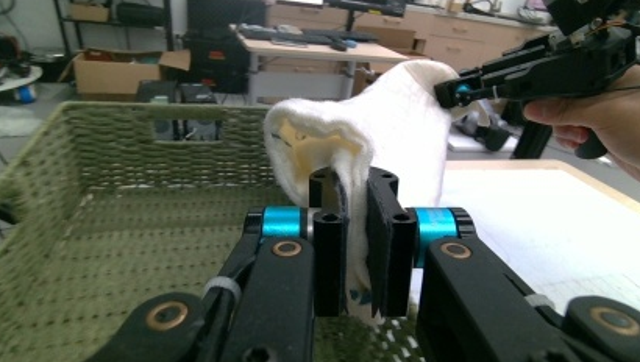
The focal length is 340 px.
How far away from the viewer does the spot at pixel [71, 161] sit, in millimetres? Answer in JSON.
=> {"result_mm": 364}
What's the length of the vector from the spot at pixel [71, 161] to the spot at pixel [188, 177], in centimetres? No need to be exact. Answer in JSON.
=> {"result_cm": 13}
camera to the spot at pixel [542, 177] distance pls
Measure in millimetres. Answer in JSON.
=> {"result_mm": 652}
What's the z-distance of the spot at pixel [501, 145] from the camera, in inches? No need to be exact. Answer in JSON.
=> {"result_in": 93}
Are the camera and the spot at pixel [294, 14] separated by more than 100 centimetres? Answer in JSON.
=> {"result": true}
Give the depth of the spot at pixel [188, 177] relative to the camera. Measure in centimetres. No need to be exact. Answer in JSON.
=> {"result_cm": 44}
